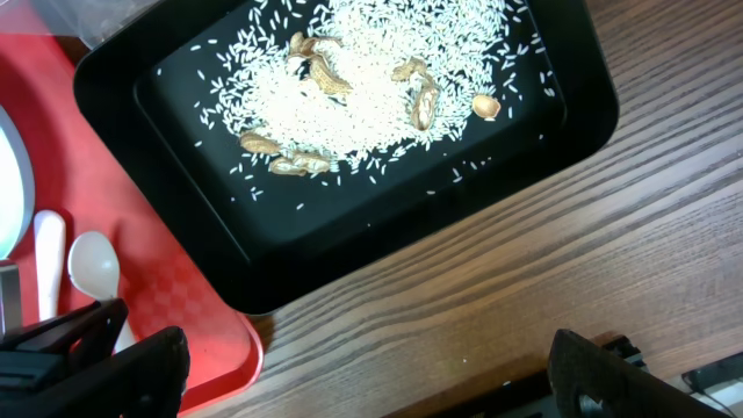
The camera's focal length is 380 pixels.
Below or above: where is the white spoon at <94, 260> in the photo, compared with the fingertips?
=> above
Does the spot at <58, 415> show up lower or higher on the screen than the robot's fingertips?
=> lower
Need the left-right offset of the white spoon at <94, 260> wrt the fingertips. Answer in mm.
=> 209 mm to the left
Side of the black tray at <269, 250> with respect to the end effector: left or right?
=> left
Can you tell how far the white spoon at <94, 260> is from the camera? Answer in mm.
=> 284 mm
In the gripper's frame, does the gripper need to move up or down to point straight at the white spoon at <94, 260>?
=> down
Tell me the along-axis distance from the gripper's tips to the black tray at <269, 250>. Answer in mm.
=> 171 mm
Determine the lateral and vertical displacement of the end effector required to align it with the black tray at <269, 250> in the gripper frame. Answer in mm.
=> 74 mm to the left, 75 mm down
